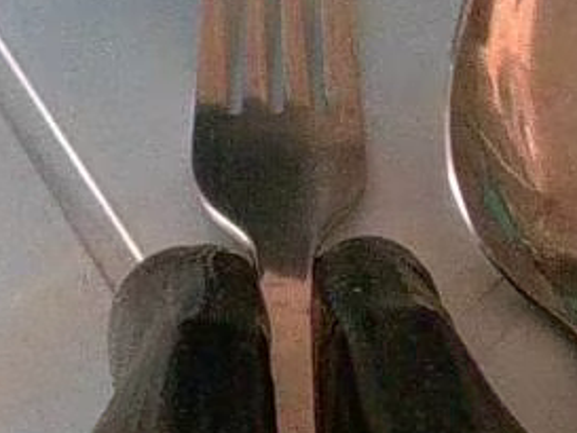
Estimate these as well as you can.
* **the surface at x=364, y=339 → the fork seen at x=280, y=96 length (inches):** 2.1
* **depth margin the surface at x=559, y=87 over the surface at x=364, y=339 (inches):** 1.3
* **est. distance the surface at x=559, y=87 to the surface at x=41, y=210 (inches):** 2.7
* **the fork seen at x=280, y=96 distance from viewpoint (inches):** 4.7
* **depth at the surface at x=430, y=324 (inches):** 3.0
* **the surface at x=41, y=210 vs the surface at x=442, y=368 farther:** surface at x=41, y=210
